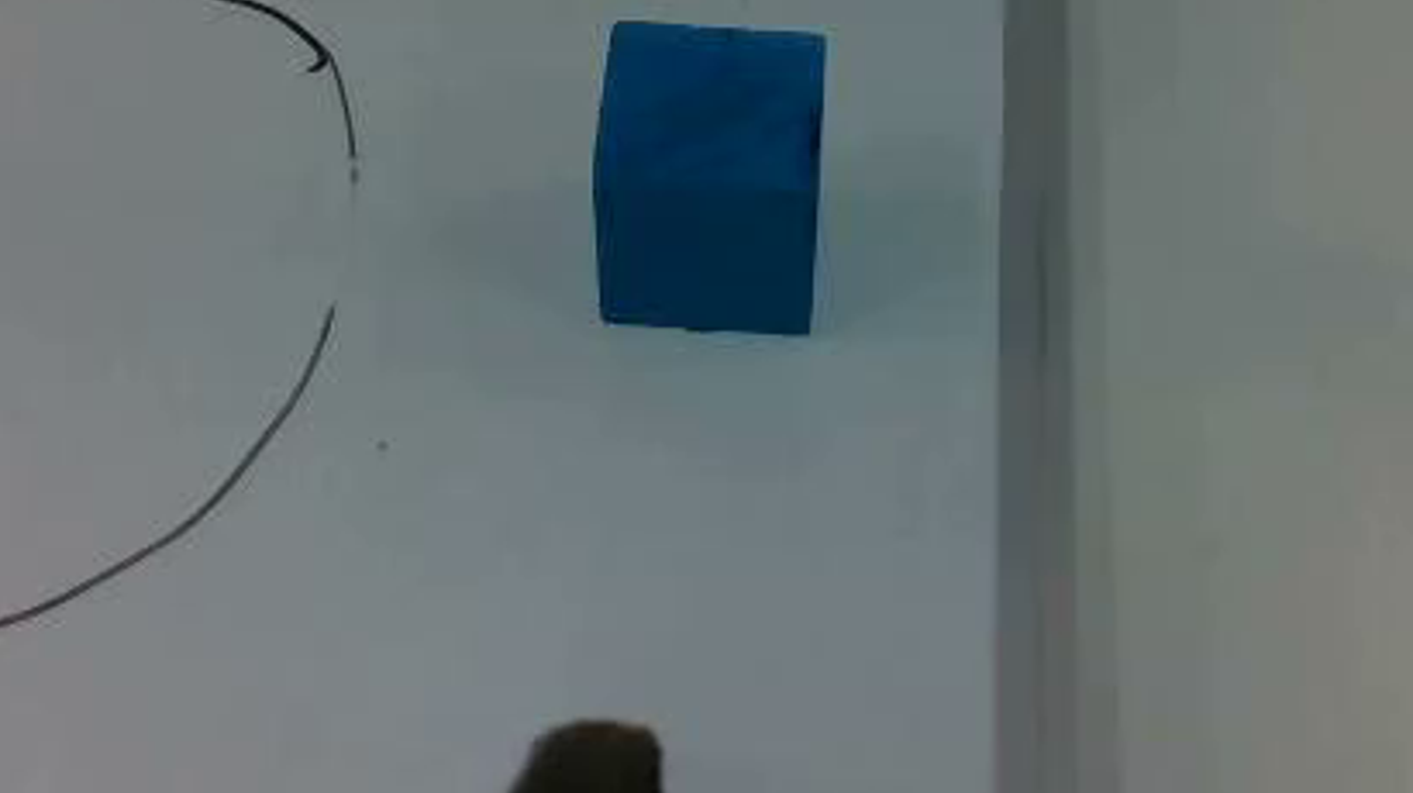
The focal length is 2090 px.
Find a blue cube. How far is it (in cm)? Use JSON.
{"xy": [711, 181], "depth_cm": 44.3}
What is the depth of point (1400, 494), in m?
0.453
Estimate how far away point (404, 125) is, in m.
0.522
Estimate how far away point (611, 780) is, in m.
0.108
